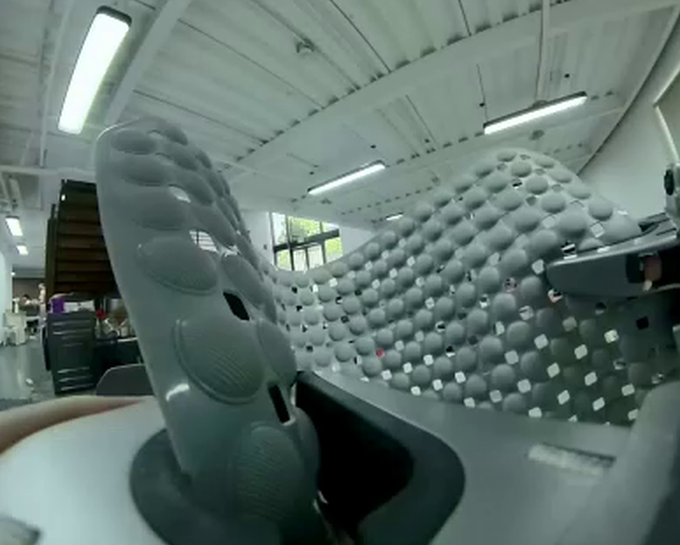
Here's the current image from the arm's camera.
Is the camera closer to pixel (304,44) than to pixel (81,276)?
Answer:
Yes
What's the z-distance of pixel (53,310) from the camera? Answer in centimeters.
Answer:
About 176 cm.
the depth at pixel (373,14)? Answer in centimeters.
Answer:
Roughly 127 cm.
